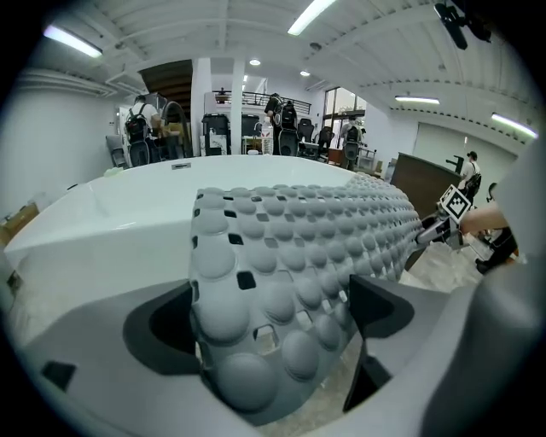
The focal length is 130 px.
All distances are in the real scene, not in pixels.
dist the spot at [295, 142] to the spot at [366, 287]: 6 feet
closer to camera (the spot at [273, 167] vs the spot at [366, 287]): The spot at [366, 287]
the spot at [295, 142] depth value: 5 feet
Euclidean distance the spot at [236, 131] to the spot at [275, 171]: 7 feet
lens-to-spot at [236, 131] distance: 7 feet
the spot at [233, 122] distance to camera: 7 feet
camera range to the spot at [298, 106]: 21 feet
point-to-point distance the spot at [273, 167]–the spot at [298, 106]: 29 feet
